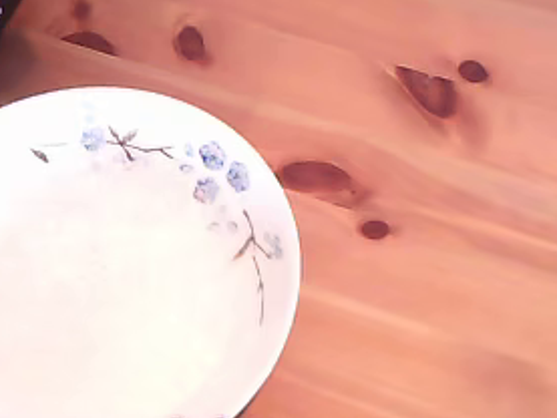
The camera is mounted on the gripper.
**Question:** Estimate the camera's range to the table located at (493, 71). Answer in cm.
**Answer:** about 50.0 centimetres

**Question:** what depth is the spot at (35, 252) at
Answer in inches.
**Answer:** about 16.9 inches

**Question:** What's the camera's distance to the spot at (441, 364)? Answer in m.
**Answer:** about 0.416 metres

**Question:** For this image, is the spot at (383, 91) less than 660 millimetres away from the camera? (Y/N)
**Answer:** Y

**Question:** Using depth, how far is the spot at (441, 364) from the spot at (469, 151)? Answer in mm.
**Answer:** about 117 millimetres

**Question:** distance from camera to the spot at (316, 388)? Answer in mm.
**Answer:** about 408 millimetres

